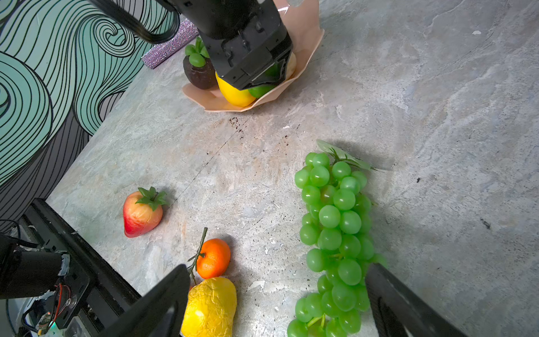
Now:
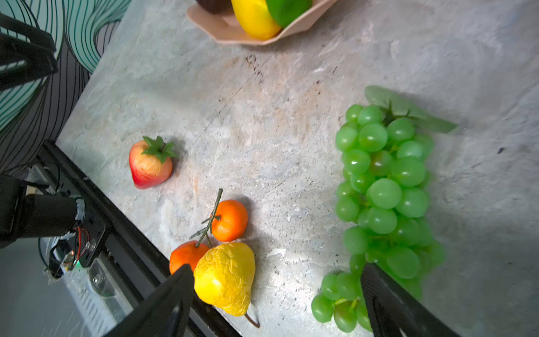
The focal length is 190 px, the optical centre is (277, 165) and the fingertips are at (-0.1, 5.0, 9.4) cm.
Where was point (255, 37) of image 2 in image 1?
[235, 105]
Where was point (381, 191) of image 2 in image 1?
[325, 214]
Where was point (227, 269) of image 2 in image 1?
[210, 300]
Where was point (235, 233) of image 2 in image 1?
[218, 269]
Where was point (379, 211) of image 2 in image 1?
[327, 231]
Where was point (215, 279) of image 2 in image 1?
[198, 310]
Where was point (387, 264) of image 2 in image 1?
[338, 275]
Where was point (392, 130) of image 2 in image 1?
[335, 169]
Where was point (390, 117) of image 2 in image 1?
[337, 160]
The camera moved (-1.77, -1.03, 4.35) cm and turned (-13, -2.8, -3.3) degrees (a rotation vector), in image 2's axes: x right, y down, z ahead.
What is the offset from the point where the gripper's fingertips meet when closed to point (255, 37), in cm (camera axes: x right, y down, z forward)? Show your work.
Match in image 1: (235, 105)
Lens distortion: small, but non-square pixels can throw off triangulation
Estimated depth ~ 23.9 cm
Right of the camera ~ -2.8 cm
Down from the camera ~ -15.1 cm
Offset = (right, down, depth) - fingertips = (-2.8, -15.1, 23.9) - (-0.1, 5.0, 9.4) = (-2.7, -20.1, 14.5) cm
Between the fingers? no
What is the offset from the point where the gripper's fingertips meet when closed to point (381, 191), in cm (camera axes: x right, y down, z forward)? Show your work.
Match in image 1: (325, 214)
Lens distortion: small
With the camera's turn undone = (325, 214) rotated by (13, 2.8, 3.3) degrees = (332, 173)
Shift in x = 332 - 381 = -49 px
Pixels from centre = 332 - 277 = 55 px
Depth = (focal length * move right - pixels from centre * move ahead) / shift = (190 * (-1.77) - 55 * 4.35) / (-49) = (-336.3 - 239.25) / (-49) = -575.55 / (-49) = 11.7 cm
Right of the camera = (x - centre x) * depth / focal length = (381 - 277) * 11.7 / 190 = 6.4 cm
Down from the camera = (y - centre y) * depth / focal length = (191 - 165) * 11.7 / 190 = 1.6 cm
Offset = (right, down, depth) - fingertips = (6.4, 1.6, 11.7) - (-0.1, 5.0, 9.4) = (6.5, -3.4, 2.3) cm
Between the fingers? no
